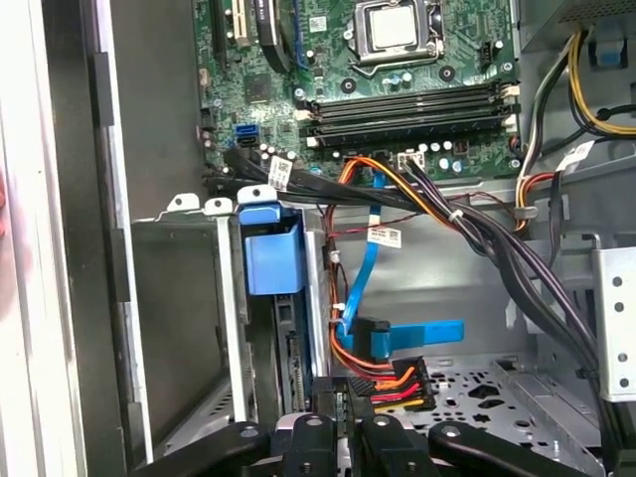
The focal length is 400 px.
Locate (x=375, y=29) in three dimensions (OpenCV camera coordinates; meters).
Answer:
(0.045, -0.165, 0.299)

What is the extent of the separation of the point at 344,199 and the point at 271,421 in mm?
138

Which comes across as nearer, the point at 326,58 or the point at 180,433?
the point at 180,433

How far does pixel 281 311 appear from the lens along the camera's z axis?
0.595ft

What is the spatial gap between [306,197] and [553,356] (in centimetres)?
20.8

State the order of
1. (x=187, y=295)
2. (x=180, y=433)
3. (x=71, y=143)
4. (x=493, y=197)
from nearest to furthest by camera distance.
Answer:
(x=71, y=143) < (x=180, y=433) < (x=187, y=295) < (x=493, y=197)

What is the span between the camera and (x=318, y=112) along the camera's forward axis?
0.988ft

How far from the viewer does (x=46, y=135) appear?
14.20 inches

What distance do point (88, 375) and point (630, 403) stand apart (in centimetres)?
23.7

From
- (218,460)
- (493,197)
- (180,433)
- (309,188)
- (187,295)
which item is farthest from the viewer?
(493,197)

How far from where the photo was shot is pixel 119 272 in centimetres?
17.0

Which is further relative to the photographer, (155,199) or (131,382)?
(155,199)

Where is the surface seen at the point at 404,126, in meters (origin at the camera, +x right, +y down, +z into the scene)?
(0.064, -0.085, 0.283)

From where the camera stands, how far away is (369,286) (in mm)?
329

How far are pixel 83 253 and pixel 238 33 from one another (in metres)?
0.218

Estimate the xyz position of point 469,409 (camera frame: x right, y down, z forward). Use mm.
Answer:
(97, 105, 247)

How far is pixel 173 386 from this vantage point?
0.230 meters

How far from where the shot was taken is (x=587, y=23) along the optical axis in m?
0.266

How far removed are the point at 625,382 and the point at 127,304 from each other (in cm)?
20.7

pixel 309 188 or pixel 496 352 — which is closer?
pixel 309 188

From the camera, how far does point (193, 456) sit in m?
0.095

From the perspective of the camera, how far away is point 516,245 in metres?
0.229

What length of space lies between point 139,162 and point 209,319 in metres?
0.143
